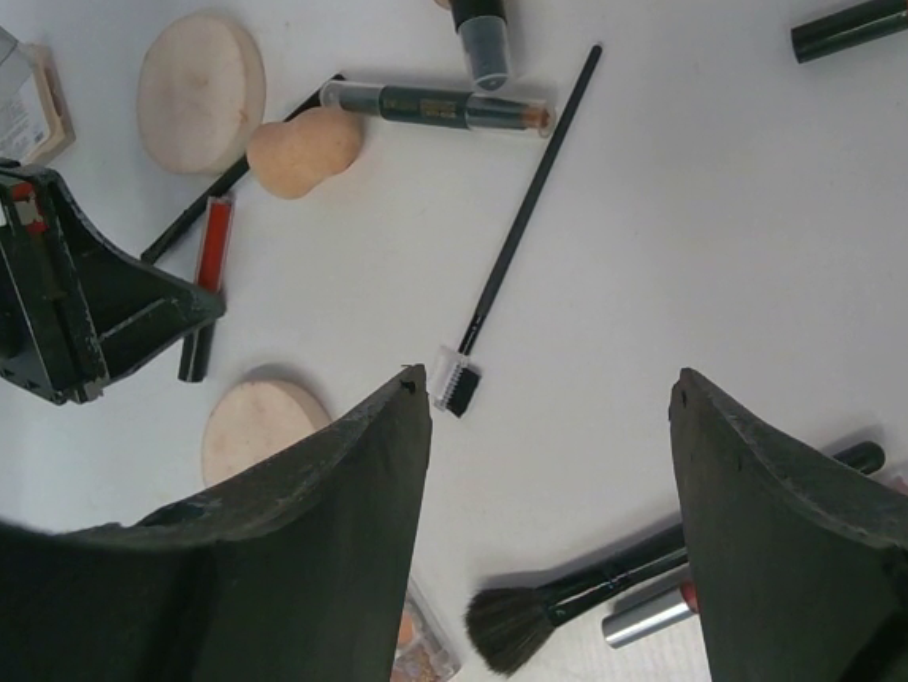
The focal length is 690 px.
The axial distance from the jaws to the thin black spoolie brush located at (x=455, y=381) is 8.9 centimeters.
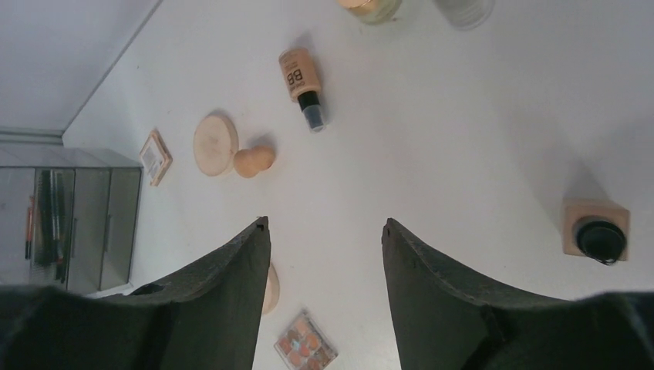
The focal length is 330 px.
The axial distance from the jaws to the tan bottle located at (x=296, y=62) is 25.5 centimeters.
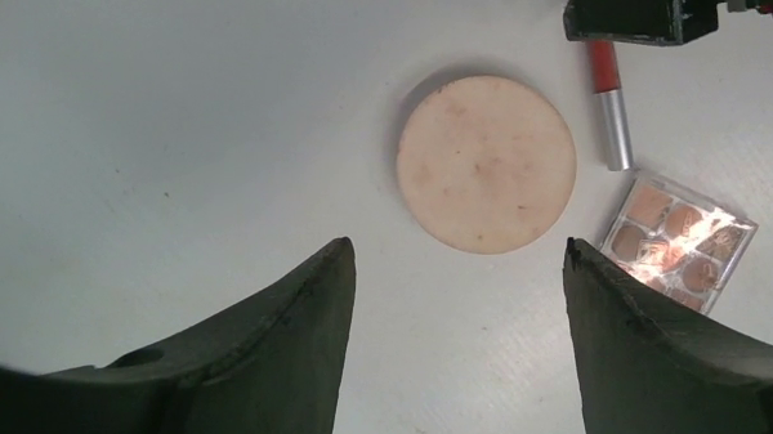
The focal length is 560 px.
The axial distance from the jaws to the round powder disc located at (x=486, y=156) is 10.5 centimeters.
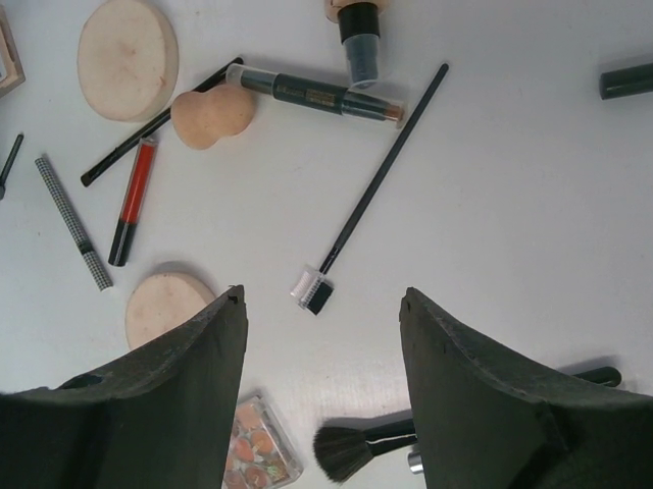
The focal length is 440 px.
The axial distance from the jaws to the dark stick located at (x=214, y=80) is 20.2 centimeters.
